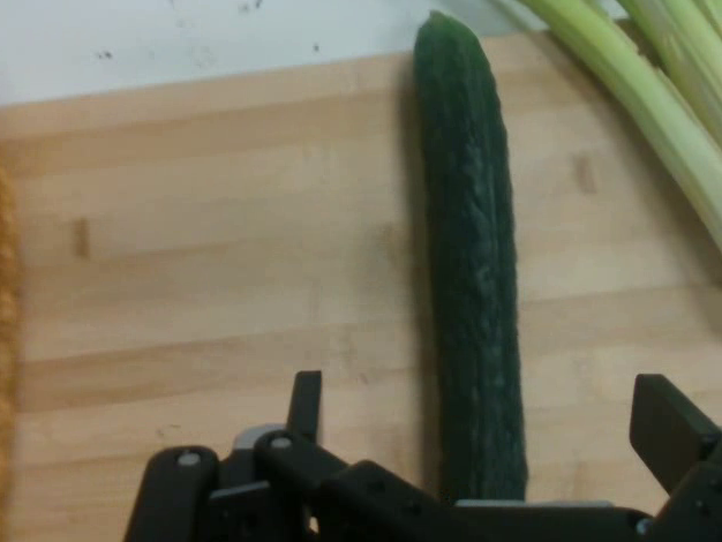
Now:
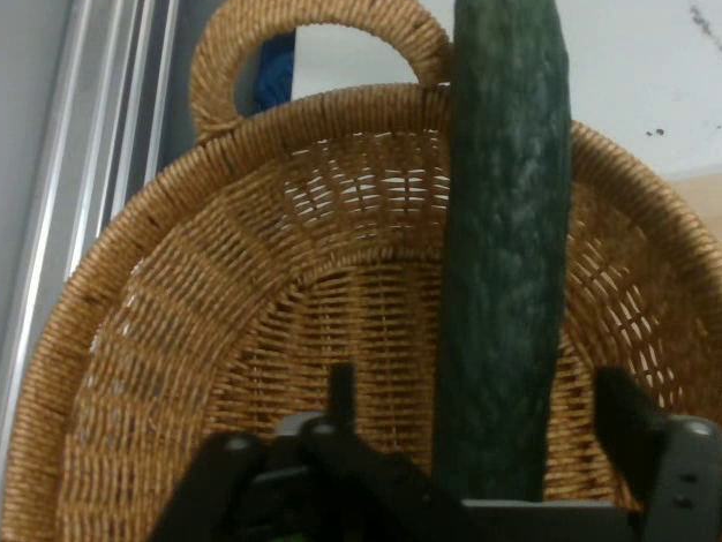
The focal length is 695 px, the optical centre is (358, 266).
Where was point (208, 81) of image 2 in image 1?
out of view
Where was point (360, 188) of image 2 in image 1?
out of view
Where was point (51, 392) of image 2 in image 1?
out of view
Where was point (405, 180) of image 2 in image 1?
out of view
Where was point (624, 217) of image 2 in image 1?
out of view
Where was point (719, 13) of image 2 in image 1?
out of view
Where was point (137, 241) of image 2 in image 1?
out of view
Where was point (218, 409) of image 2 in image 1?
out of view
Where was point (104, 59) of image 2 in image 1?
out of view
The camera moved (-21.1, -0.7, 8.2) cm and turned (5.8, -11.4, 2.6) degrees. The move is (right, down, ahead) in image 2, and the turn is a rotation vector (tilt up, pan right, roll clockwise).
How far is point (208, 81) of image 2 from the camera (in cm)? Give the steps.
In image 1: out of view, so can't triangulate
Estimated depth ≈ 26.8 cm
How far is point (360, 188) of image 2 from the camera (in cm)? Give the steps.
In image 1: out of view, so can't triangulate
Estimated depth ≈ 31.5 cm
